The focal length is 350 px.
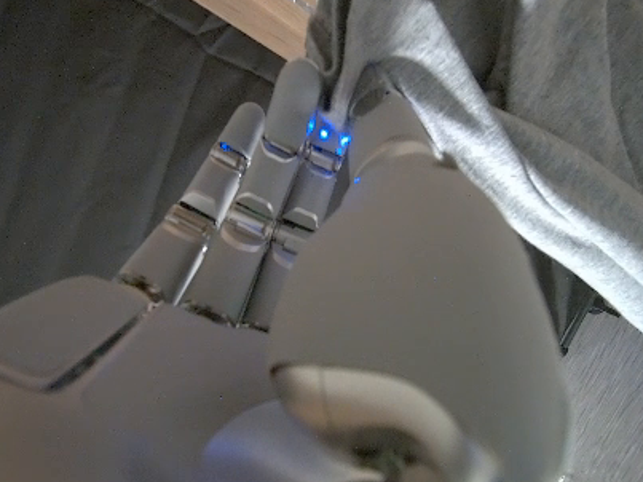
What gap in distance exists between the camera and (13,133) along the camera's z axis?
571 mm

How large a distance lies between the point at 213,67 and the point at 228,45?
0.049 meters

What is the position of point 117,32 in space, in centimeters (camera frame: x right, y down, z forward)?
(-35.7, -33.5, 58.8)

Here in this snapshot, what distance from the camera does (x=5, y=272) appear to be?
0.613 metres

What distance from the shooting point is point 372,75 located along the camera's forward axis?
0.118 meters

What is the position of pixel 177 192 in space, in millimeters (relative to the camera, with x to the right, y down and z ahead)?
(-286, -89, 677)

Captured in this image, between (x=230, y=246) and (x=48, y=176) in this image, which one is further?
(x=48, y=176)

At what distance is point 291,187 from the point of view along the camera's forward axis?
0.121 m

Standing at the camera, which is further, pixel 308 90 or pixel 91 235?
pixel 91 235

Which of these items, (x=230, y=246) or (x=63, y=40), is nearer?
(x=230, y=246)

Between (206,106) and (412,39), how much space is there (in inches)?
24.57

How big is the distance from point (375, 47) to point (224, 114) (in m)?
0.618

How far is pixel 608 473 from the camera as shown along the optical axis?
5.843 feet

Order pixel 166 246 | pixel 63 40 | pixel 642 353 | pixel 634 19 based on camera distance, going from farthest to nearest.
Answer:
pixel 642 353 > pixel 63 40 > pixel 634 19 > pixel 166 246

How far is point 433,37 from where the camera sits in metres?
0.117

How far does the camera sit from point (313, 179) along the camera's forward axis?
4.91 inches

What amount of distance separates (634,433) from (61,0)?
2520 mm

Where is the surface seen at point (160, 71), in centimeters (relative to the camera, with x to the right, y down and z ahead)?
(-29.6, -28.7, 62.2)

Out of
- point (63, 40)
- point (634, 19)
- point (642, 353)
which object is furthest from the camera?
point (642, 353)

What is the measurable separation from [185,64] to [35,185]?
1.113ft

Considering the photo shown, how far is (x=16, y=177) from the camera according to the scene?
1.924ft

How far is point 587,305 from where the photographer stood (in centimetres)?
114.3

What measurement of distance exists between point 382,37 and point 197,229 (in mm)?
82
